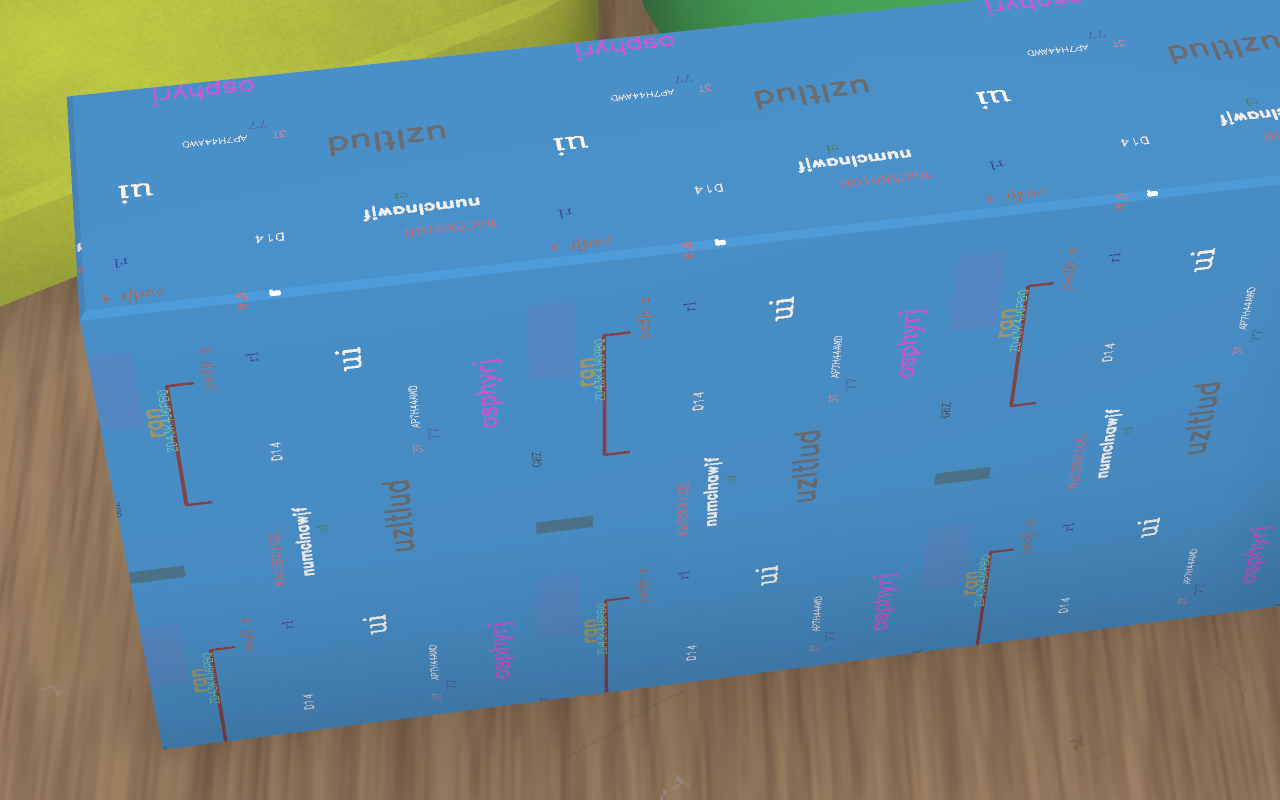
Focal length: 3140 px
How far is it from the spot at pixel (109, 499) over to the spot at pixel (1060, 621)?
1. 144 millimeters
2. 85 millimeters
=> 1
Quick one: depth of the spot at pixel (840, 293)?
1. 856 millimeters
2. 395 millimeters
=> 2
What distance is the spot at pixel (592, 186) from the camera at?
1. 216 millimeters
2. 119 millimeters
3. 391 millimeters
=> 3
